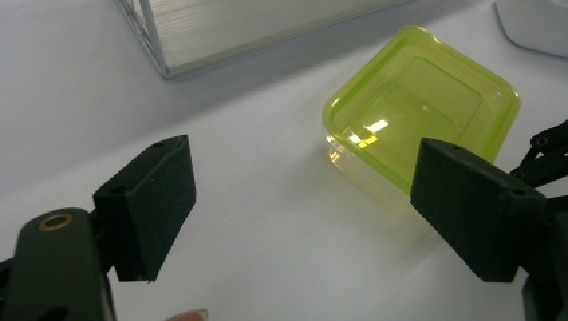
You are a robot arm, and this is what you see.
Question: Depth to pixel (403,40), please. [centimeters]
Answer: 25.3 cm.

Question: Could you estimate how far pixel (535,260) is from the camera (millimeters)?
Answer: 70 mm.

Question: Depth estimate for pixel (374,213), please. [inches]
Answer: 8.5 in.

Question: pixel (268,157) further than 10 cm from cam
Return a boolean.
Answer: True

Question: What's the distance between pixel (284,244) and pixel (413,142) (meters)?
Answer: 0.140 m.

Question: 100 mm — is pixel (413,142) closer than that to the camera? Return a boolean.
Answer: False

